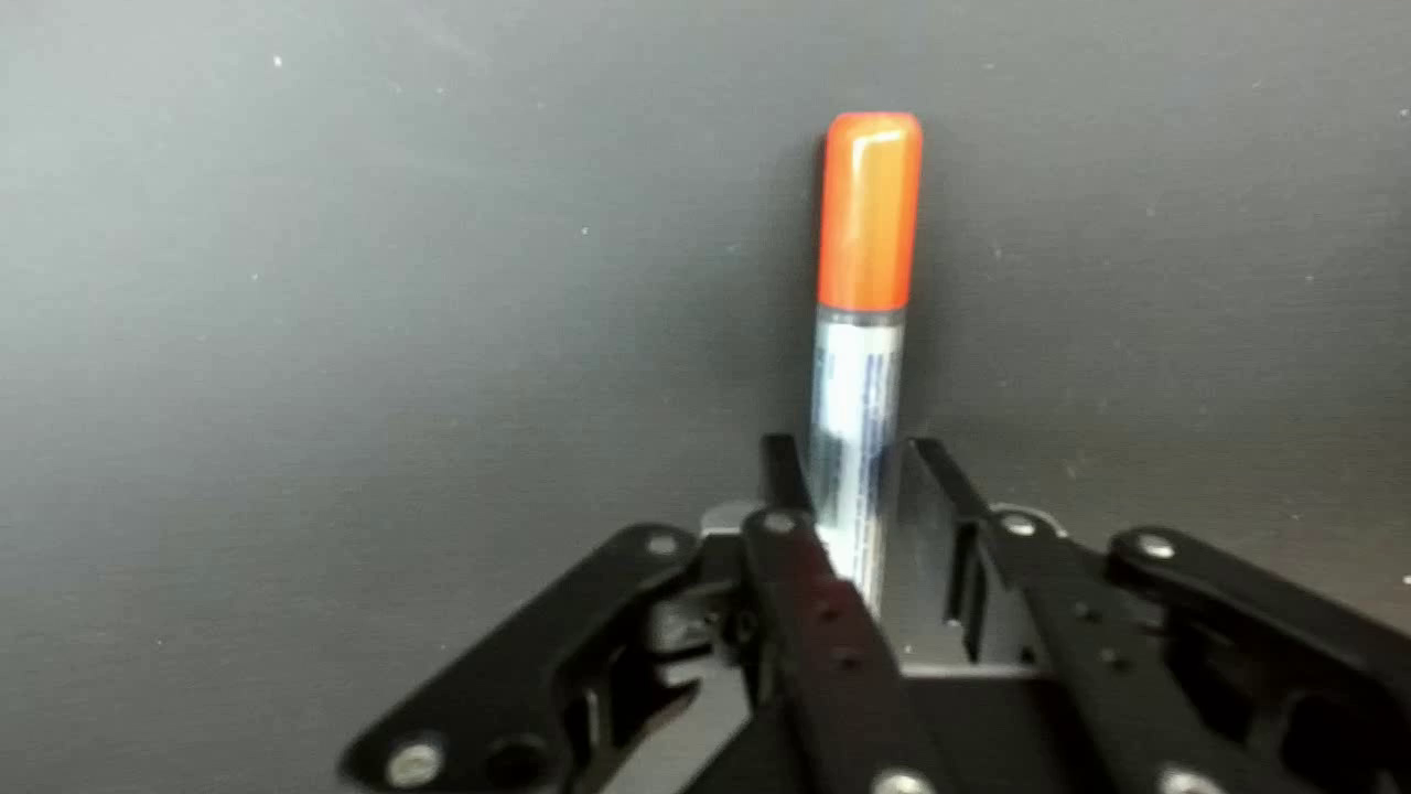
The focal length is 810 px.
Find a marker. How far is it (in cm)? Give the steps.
Pixel: (866, 264)
Edges: (814, 358), (901, 363)
Apparent size = sqrt((901 - 814)**2 + (363 - 358)**2) = 87 px
Real size ~ 1.8 cm
Distance = focal length * real size / apparent size = 810 * 1.8 / 87 = 16.8 cm
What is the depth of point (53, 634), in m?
0.212
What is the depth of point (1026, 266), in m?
0.174
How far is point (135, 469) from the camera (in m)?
0.193
